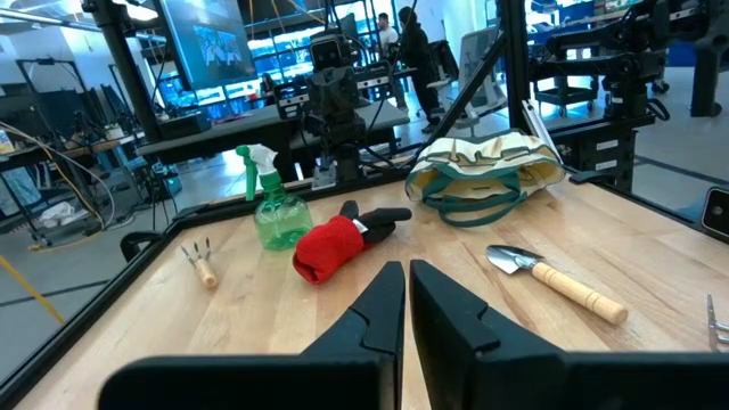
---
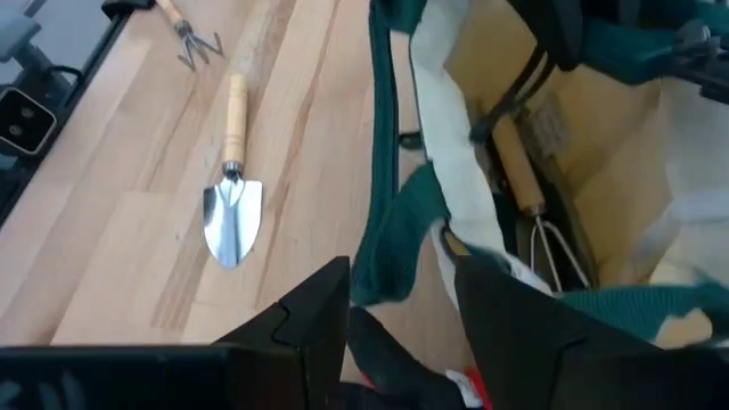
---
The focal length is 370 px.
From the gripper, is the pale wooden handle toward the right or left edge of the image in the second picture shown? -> left
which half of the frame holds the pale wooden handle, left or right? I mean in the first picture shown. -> right
